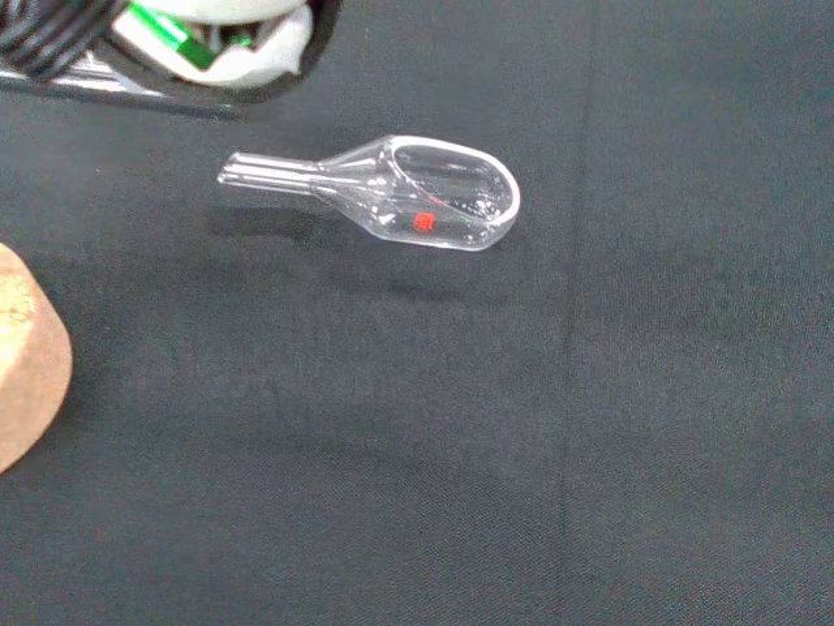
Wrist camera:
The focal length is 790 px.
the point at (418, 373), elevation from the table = 0.0 cm
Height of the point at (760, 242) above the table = 0.0 cm
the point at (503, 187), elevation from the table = 1.6 cm
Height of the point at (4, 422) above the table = 1.5 cm
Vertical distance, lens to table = 21.5 cm
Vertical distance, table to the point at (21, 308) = 2.9 cm
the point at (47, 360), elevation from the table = 1.6 cm
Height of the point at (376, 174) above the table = 2.2 cm
